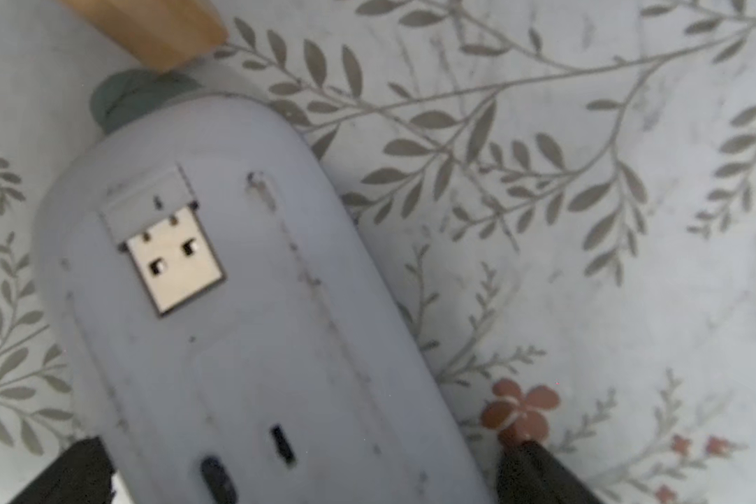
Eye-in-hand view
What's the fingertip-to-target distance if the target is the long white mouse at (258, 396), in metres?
0.034
